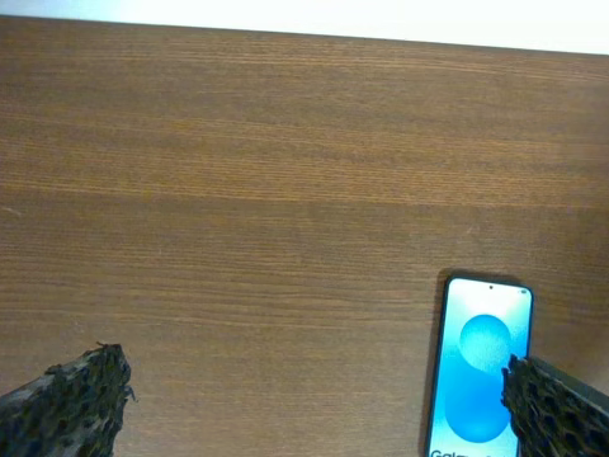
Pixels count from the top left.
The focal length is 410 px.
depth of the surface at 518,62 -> About 37 centimeters.
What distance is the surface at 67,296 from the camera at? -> About 34 centimeters.
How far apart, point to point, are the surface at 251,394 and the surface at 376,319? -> About 12 centimeters.
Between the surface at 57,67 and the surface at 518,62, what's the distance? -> About 41 centimeters.
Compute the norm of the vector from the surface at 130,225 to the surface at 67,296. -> About 7 centimeters.
